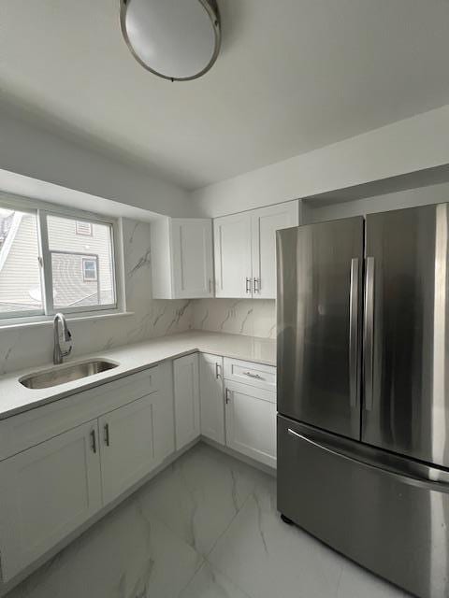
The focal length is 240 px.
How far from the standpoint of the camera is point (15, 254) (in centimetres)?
168

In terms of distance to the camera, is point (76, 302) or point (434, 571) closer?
point (434, 571)

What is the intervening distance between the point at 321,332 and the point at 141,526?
1539 millimetres

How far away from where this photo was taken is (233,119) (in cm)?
142

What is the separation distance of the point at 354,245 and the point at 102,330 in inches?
78.2

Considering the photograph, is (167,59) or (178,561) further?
(178,561)

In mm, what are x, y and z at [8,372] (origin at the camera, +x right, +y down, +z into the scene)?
(-1408, 480, 1587)

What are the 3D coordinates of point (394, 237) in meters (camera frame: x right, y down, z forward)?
(0.72, -0.26, 1.03)

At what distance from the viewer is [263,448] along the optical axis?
69.3 inches

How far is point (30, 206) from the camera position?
1.74 metres

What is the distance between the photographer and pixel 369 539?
1.15 metres

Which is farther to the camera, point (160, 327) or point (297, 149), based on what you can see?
point (160, 327)

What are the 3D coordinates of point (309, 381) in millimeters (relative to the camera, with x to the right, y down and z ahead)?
(452, 442, 1297)

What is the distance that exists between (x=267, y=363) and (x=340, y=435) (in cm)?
59

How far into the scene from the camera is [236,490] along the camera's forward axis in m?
1.69

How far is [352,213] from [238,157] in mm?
1028

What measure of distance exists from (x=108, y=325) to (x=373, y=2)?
2.38 m

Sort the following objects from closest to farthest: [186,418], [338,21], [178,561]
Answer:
[338,21]
[178,561]
[186,418]

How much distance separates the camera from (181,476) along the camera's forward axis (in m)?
1.81

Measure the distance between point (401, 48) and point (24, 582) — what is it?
2.94 meters

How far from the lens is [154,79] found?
3.67 ft

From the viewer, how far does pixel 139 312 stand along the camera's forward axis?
2404mm

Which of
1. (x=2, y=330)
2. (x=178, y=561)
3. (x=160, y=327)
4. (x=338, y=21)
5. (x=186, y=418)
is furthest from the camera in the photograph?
(x=160, y=327)
